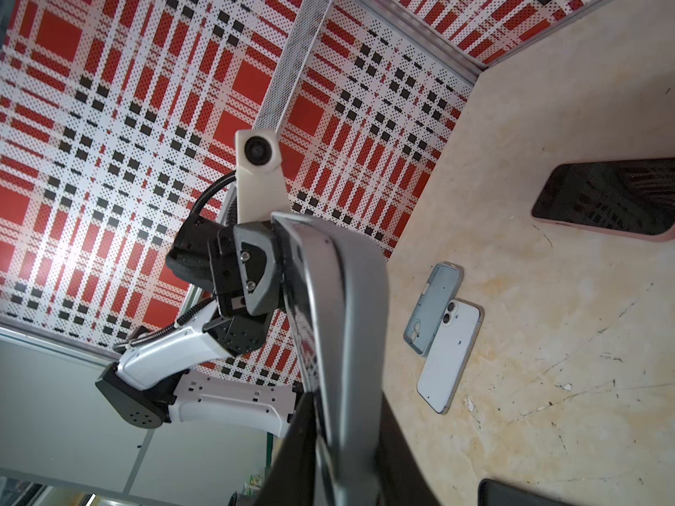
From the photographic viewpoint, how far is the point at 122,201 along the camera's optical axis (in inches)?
26.46

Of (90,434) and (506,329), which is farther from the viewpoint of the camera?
(90,434)

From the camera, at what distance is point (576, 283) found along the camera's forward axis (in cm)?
29.6

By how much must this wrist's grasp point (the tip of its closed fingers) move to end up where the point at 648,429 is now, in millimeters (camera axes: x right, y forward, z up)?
(230, 114, -73)

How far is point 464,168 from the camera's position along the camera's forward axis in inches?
22.61

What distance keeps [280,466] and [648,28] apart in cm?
55.0

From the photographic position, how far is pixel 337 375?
2.40 inches

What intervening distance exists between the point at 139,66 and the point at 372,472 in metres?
0.83

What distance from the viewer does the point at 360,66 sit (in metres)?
0.69

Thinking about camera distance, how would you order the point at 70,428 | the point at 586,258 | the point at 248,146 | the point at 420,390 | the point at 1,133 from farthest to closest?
the point at 70,428
the point at 1,133
the point at 420,390
the point at 586,258
the point at 248,146

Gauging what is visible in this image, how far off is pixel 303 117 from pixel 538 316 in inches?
24.32

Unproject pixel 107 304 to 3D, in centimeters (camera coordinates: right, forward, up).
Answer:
(-57.8, 71.7, -12.1)

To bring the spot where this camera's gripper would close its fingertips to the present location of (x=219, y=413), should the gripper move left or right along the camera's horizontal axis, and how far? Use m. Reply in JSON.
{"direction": "left", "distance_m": 0.190}

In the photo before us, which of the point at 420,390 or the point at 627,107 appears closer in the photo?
the point at 627,107

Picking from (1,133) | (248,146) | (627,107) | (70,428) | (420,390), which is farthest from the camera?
(70,428)

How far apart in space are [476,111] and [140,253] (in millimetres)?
852

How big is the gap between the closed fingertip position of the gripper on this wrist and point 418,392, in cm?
39.6

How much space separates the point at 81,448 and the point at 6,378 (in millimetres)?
259

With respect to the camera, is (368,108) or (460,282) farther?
(368,108)

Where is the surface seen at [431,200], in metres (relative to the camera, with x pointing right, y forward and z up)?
(0.220, 0.656, 0.116)

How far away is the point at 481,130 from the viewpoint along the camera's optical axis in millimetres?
572

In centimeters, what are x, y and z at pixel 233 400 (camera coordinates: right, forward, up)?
(-16.9, 46.7, -22.5)

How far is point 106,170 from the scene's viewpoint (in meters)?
0.65

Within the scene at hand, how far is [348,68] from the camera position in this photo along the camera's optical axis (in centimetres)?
68.6

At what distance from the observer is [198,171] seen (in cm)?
68.3

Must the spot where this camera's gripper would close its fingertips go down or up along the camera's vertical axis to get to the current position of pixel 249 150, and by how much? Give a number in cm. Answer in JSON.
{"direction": "up", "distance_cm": 12.7}

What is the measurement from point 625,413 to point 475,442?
153mm
